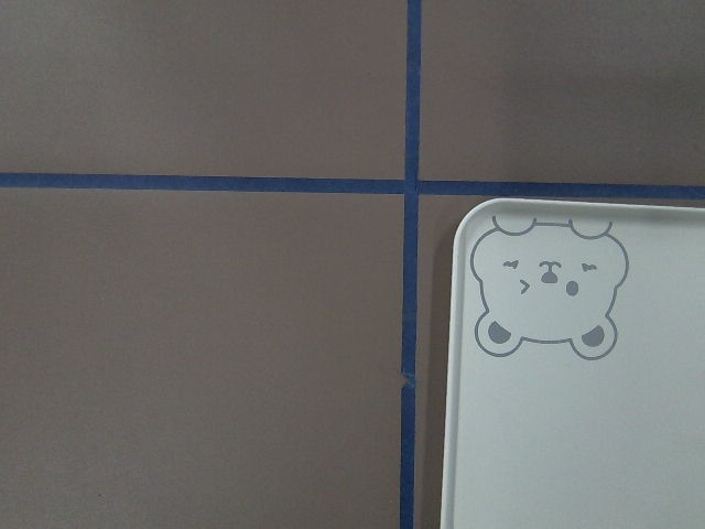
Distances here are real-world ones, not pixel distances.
What distance separates point (248, 226) from point (573, 395)?
Roughly 25.8 centimeters
Work out how far point (571, 450) is from the camera's viewpoint.
Roughly 36.2 centimeters
I need to know: is point (248, 226) over 90 centimeters from the camera?
No
Along the viewing direction, how far away is point (573, 395)?
Roughly 36.2 centimeters
the depth at point (38, 83)?
Roughly 35.2 centimeters
What's the depth of point (380, 44) in this frame?
Roughly 35.8 centimeters
